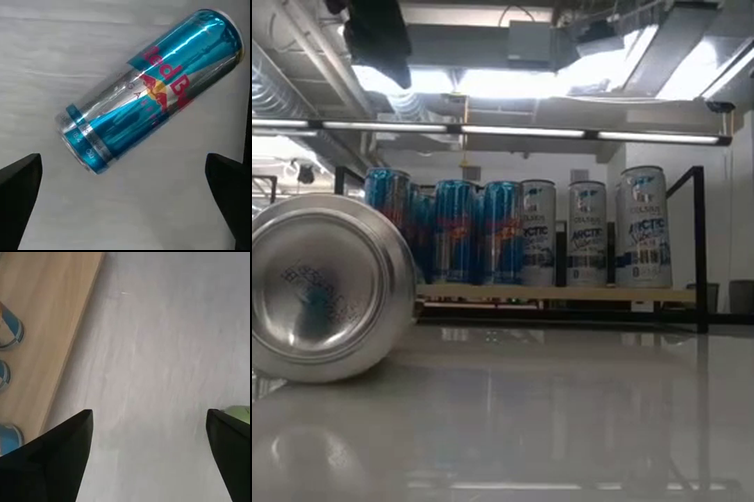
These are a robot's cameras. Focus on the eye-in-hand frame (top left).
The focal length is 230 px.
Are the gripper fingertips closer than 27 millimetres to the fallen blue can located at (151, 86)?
Nope
